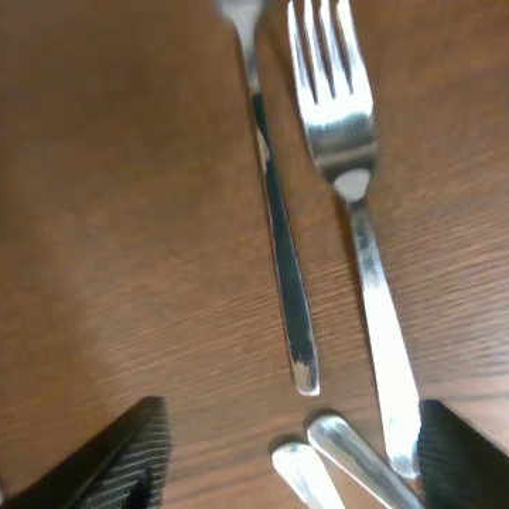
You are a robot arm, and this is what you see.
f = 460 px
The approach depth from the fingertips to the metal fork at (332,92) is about 4.5 in.
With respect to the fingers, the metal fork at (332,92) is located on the right.
